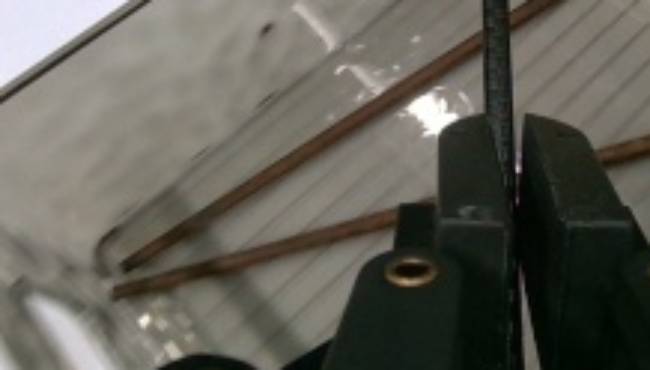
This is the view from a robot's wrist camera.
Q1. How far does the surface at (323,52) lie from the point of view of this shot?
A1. 0.246 meters

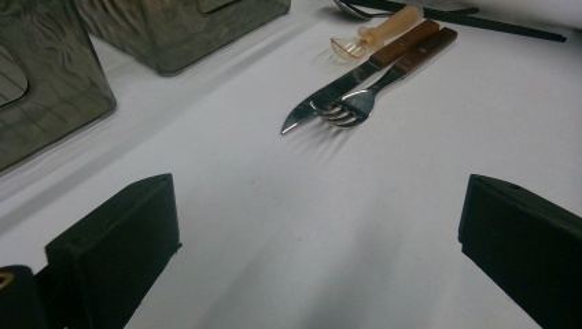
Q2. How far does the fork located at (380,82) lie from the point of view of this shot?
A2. 0.221 meters

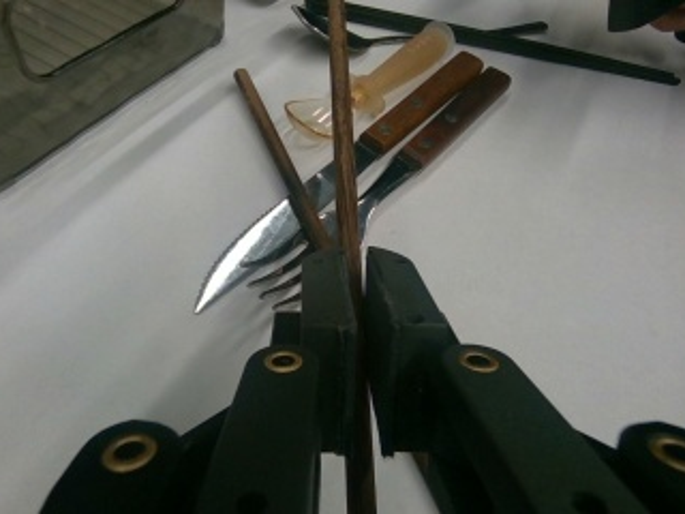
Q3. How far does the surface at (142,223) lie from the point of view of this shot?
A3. 0.169 meters

